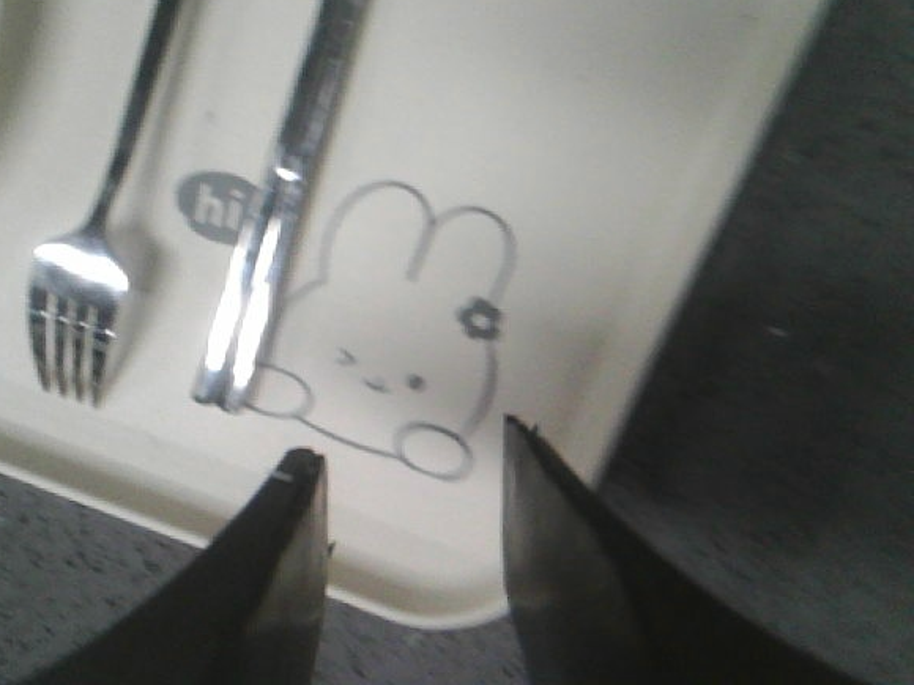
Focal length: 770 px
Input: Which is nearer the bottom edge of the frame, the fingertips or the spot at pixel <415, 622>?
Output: the spot at pixel <415, 622>
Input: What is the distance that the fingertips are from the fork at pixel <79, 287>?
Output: 11.9 cm
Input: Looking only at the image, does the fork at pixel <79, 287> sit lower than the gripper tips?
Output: no
